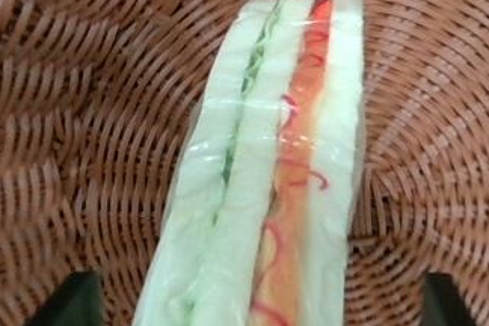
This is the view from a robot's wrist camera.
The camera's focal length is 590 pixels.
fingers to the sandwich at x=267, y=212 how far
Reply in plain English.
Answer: The distance from the fingertips to the sandwich at x=267, y=212 is 25 millimeters.
